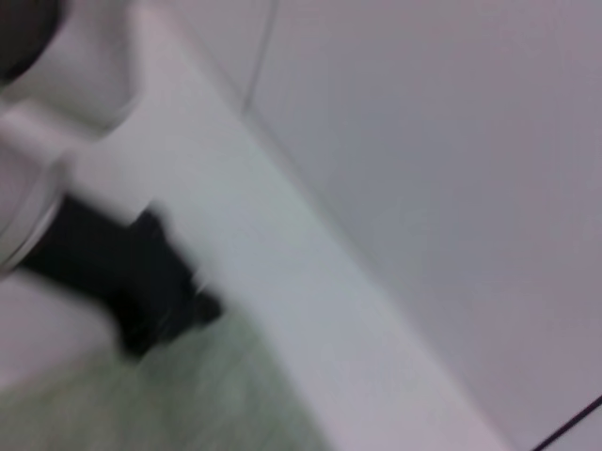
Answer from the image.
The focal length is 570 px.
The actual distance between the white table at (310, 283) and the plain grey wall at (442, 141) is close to 14.5 cm.
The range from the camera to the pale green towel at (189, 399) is 33.7 cm.
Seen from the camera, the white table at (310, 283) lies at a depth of 43.7 cm.
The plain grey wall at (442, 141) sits 42.1 cm from the camera.
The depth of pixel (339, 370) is 39.1 cm.
